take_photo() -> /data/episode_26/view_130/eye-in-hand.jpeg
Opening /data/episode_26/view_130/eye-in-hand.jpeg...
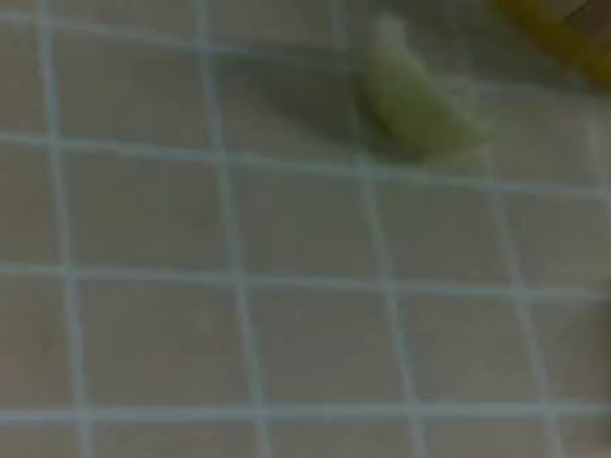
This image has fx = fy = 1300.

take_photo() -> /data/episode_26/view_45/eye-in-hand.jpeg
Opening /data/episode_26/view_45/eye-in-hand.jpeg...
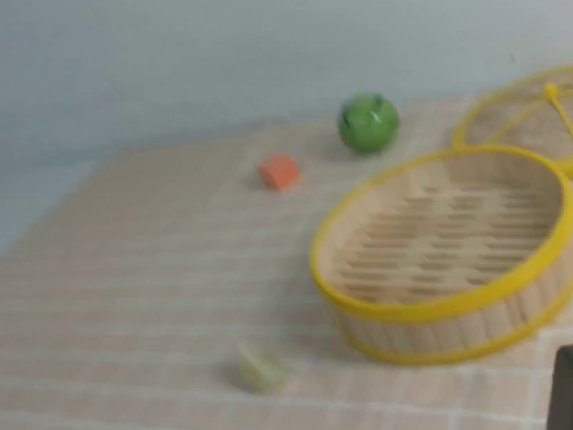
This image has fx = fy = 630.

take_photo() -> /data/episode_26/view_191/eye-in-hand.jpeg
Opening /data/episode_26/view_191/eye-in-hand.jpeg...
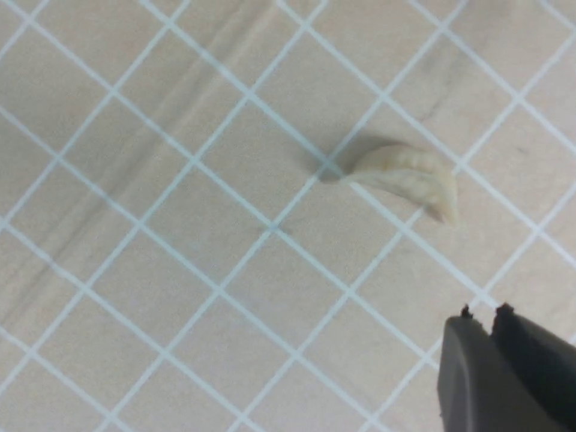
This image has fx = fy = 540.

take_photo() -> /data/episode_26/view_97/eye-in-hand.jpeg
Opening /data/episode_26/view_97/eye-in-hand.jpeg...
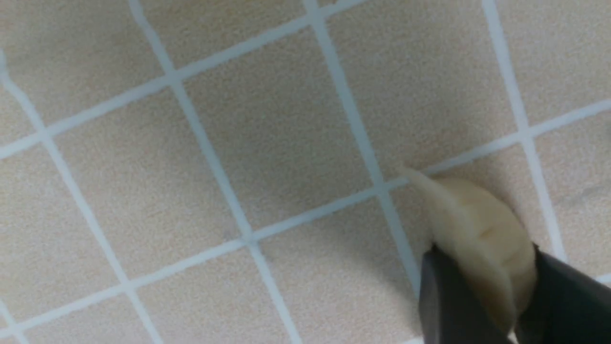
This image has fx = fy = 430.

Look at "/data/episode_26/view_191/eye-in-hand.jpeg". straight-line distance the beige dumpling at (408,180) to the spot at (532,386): 17.8 cm
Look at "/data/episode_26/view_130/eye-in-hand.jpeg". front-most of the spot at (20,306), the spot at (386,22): the spot at (20,306)
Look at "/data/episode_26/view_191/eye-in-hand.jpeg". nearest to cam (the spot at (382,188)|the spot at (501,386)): the spot at (501,386)
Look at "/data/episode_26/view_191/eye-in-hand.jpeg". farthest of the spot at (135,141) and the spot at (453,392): the spot at (135,141)
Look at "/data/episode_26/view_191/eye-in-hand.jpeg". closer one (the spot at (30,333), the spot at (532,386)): the spot at (532,386)
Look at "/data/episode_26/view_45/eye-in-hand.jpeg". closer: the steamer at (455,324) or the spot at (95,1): the steamer at (455,324)
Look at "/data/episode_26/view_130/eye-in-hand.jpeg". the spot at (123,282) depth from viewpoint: 35.6 cm
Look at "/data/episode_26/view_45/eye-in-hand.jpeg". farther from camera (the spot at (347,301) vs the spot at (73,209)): the spot at (73,209)
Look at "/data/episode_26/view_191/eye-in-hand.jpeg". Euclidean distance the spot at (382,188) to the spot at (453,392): 17.9 cm
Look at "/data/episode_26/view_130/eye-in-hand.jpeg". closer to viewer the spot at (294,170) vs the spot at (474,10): the spot at (294,170)
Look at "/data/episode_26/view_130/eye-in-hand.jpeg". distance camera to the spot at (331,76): 42.3 cm
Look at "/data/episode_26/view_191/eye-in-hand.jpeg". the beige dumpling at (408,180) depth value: 25.7 cm
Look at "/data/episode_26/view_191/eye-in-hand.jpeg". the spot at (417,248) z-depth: 26.3 cm
